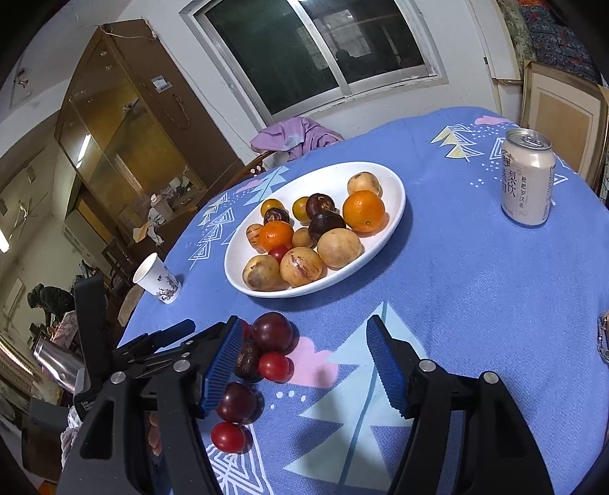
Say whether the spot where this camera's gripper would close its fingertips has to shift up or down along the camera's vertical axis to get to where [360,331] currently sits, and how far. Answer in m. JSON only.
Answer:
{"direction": "down", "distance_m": 0.027}

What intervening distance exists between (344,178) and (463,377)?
33.8 cm

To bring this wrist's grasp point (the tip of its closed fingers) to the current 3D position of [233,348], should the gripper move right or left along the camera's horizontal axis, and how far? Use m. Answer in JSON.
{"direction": "left", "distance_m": 0.036}

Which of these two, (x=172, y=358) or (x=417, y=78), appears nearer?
(x=172, y=358)

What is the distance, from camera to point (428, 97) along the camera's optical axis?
0.906 meters

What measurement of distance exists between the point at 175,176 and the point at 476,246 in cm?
190.8

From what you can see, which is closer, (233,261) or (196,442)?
(196,442)

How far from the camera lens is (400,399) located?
7.0 cm

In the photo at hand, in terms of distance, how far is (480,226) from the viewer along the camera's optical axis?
0.199 m

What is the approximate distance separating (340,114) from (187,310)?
4.086 feet

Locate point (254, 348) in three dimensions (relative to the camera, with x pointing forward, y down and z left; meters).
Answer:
(0.205, 0.083, 0.048)

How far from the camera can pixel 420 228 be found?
241 mm

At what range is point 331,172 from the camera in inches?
14.50

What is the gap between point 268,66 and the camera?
42.25 inches

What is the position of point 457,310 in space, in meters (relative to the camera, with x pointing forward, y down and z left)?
(0.162, 0.042, -0.125)

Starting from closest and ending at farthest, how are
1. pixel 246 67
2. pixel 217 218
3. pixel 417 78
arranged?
pixel 217 218
pixel 417 78
pixel 246 67

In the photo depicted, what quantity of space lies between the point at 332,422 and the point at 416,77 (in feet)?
4.974

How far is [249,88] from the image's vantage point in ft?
3.857

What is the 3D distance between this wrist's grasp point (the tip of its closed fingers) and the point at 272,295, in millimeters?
99

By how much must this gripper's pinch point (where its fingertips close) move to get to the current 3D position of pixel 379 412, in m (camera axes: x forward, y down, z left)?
(0.011, 0.076, -0.053)

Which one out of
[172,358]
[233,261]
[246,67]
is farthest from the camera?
[246,67]

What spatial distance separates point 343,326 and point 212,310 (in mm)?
203

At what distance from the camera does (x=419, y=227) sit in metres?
0.242

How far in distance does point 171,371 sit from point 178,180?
1877 millimetres

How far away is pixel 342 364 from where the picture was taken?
183 mm

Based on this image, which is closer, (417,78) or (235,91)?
(417,78)

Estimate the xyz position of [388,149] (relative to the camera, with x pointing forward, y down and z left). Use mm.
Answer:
(391, -209, -155)
